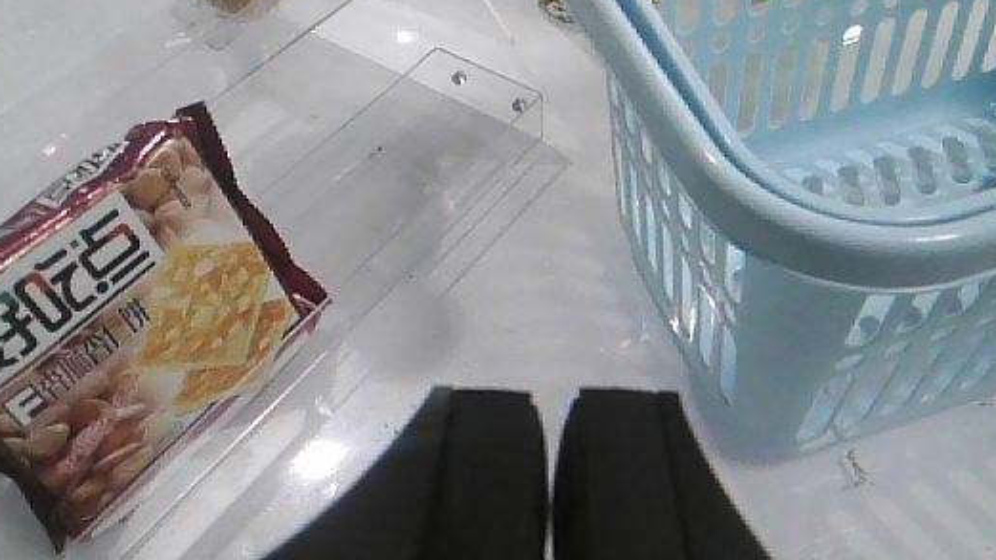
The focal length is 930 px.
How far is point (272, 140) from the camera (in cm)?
55.6
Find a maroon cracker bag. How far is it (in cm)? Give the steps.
Position in the image: (136, 299)
Endpoints: (33, 202), (193, 428)
Span in the image = √((193 − 33)² + (428 − 202)²) = 277 px
Actual span ≈ 11.4 cm
Depth = focal length × actual span / span in the image = 930 × 11.4 / 277 = 38.3 cm
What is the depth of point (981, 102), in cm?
54.0
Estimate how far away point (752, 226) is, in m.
0.263
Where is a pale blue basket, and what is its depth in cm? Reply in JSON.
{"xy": [842, 27], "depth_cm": 47.4}
